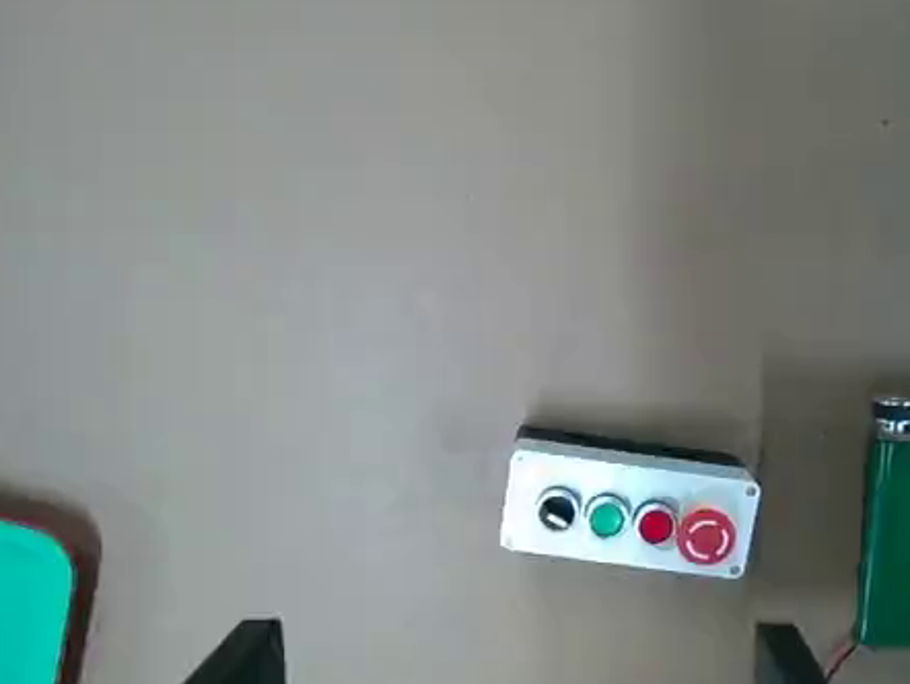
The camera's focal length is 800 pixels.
1. Relative to my gripper, is the control box near (x=602, y=499) on the left or the right? Use a full sentence.
For alignment with the control box near (x=602, y=499), the direction of travel is right.
2. What's the lateral misalignment of the red button near (x=709, y=534) relative to the jaws? [cm] A rough figure will do. Use a full sentence.
The arm's lateral step to align the jaws with the red button near (x=709, y=534) is 9 cm to the right.
3. how far do the fingers have to go forward to get to the control box near (x=602, y=499)
[cm] A rough figure will do. Use a full sentence.
The approach-axis offset between the TCP and the control box near (x=602, y=499) is 37 cm.
